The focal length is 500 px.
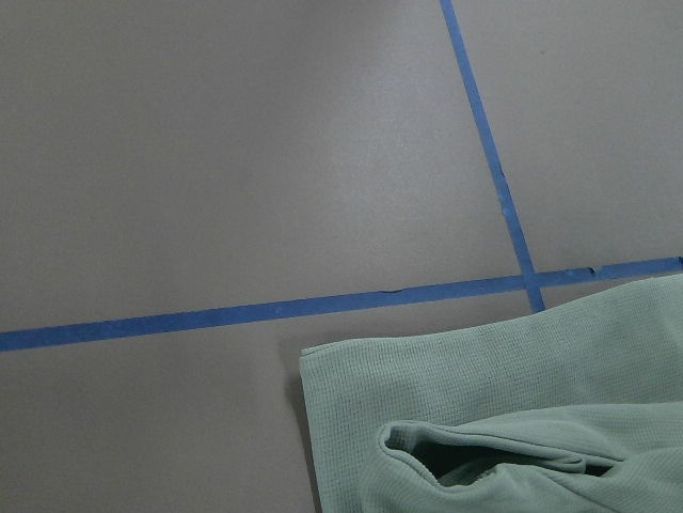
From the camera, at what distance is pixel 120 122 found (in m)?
0.305

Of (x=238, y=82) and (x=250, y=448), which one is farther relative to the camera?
(x=238, y=82)

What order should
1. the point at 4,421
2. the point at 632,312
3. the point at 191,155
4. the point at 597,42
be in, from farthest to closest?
1. the point at 597,42
2. the point at 632,312
3. the point at 191,155
4. the point at 4,421

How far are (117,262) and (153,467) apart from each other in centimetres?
11.1

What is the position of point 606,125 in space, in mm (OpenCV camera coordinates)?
(206, -104, 386)

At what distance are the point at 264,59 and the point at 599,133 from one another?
0.847 ft

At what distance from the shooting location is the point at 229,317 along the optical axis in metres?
0.279

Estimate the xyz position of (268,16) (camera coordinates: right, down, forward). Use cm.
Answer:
(-5.3, -17.4, 35.5)

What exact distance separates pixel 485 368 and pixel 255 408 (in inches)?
5.26

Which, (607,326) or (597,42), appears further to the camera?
(597,42)

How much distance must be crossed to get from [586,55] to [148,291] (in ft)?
1.260

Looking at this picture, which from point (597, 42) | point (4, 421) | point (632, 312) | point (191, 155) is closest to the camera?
point (4, 421)

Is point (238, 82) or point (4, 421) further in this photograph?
point (238, 82)

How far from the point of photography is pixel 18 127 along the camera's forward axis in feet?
0.956

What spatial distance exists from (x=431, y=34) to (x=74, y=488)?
37.3 centimetres

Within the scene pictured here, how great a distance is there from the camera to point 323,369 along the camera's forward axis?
10.50 inches

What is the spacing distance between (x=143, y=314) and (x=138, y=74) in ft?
0.520

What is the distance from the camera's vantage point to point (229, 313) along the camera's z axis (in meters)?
0.279

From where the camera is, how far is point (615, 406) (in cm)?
29.3

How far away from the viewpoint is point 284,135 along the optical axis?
0.324 m

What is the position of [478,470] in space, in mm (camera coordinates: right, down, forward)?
(72, 112, 263)

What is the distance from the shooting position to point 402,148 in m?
0.339

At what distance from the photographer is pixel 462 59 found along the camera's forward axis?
37.9 cm
